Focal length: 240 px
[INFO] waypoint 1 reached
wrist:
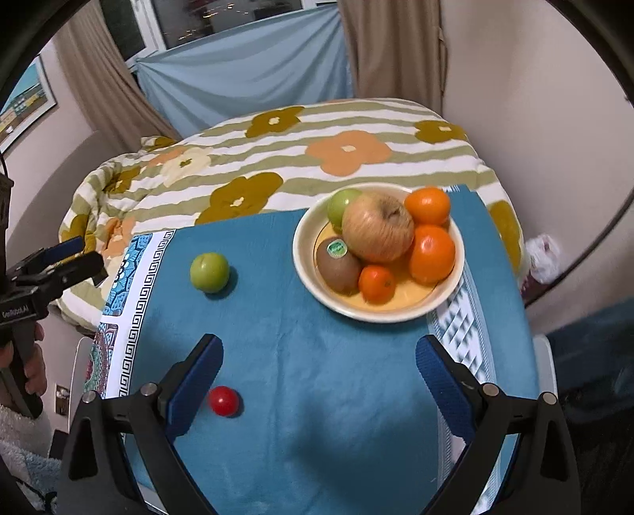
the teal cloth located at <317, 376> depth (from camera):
23.0 cm
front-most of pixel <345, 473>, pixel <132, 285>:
Pixel <345, 473>
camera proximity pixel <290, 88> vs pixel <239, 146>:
Pixel <239, 146>
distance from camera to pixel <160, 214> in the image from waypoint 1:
76.6 cm
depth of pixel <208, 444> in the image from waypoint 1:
19.8 cm
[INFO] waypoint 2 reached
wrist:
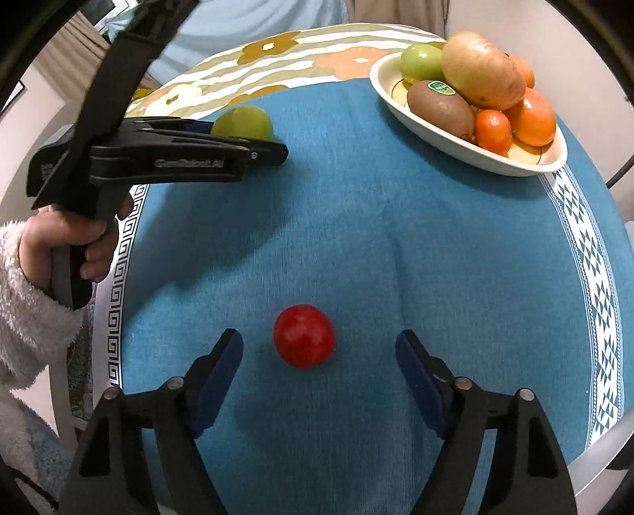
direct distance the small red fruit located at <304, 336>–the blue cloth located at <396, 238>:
8.2 cm
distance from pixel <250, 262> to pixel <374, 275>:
8.1 cm
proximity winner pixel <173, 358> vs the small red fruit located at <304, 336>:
The small red fruit located at <304, 336>
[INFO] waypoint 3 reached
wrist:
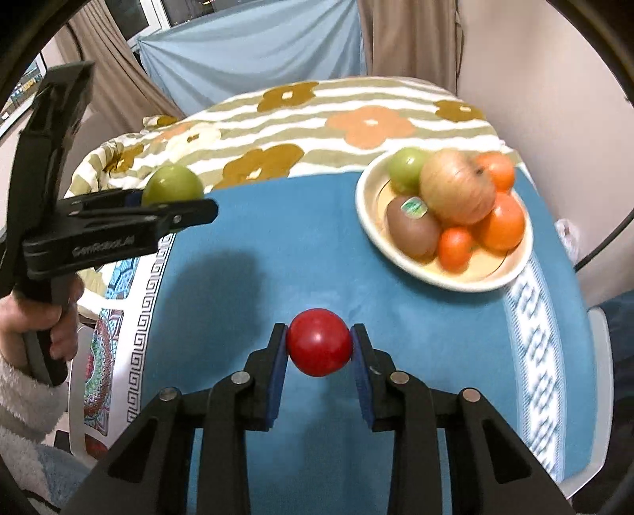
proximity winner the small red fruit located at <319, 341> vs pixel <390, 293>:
The small red fruit located at <319, 341>
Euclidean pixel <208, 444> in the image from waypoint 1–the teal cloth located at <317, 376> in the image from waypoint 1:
15.0 cm
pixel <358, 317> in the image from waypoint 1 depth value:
22.1 cm
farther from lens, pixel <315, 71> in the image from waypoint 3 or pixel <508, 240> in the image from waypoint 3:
Pixel <315, 71> in the image from waypoint 3
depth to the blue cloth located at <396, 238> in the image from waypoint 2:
14.5 cm
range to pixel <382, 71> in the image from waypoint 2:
17.1 cm
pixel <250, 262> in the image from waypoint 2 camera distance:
15.9 cm
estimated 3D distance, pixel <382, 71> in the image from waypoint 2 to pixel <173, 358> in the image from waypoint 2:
31.0 cm
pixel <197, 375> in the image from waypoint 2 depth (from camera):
7.3 cm
